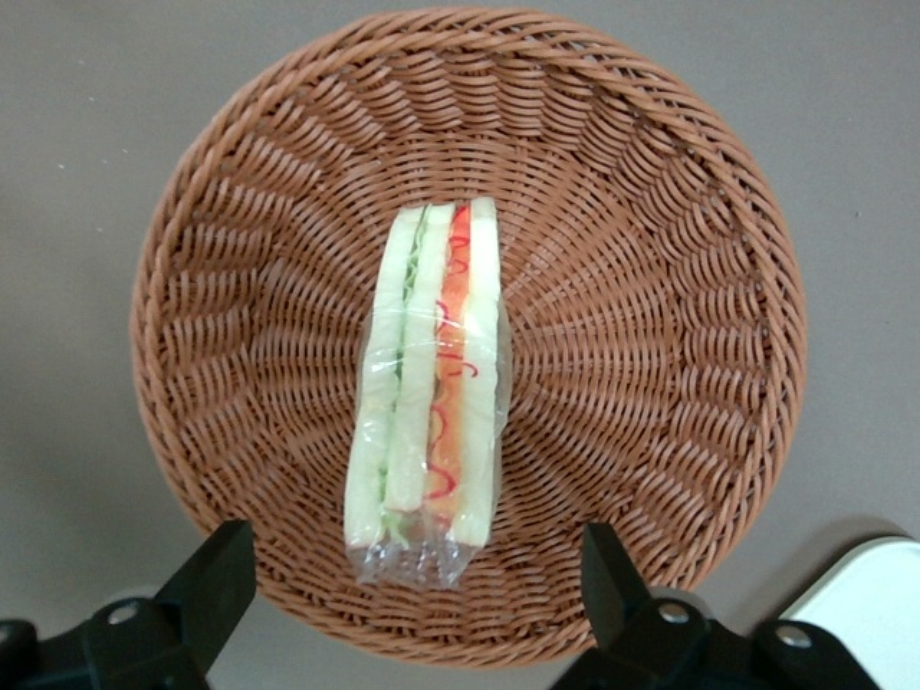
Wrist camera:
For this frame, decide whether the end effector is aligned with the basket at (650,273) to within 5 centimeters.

No.

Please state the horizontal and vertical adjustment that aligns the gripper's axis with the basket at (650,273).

Go 10 centimeters right and 7 centimeters up.

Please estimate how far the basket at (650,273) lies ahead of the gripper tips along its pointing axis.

It's 12 centimeters.

